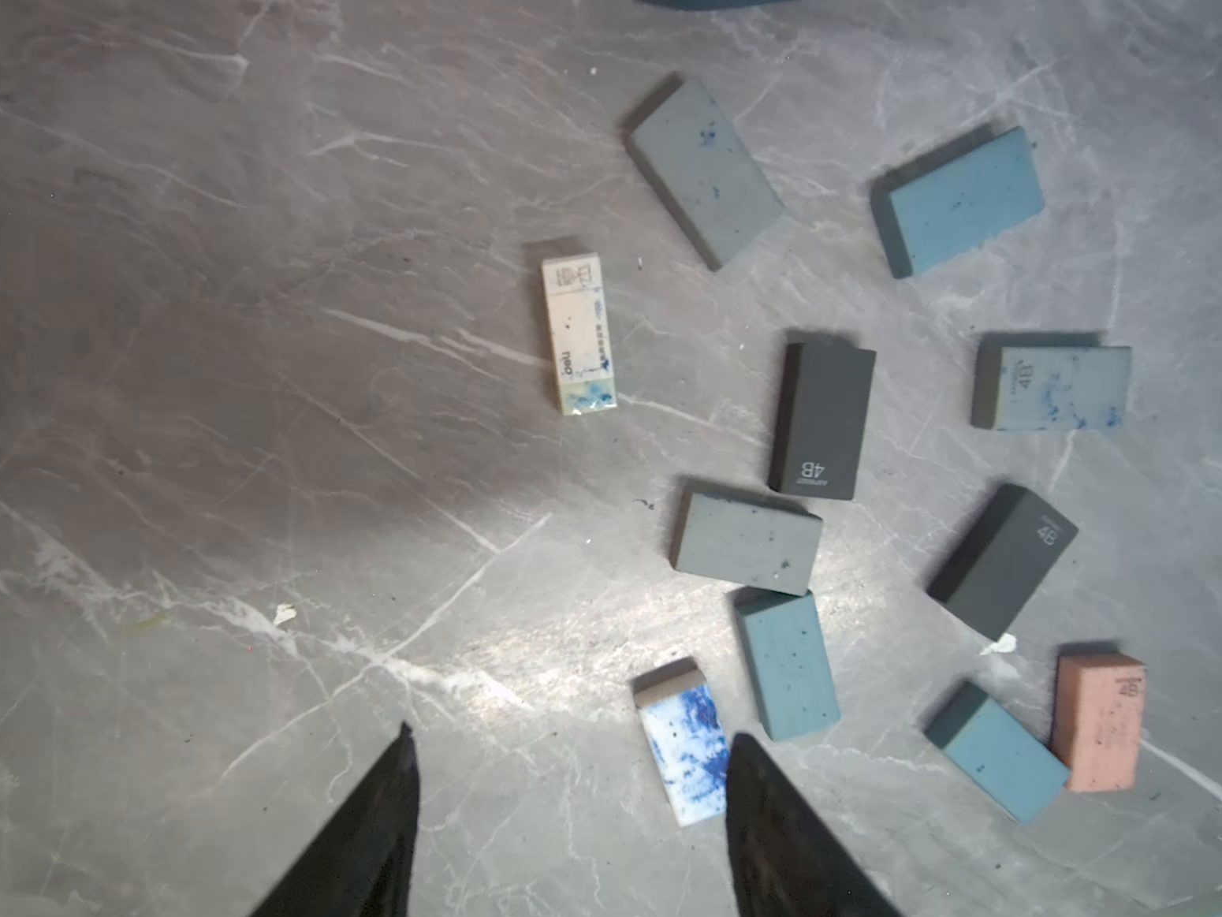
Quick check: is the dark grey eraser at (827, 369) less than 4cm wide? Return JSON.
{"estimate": true}
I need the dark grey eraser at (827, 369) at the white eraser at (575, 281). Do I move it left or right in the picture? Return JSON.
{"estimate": "left"}
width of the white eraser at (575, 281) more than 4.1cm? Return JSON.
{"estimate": false}
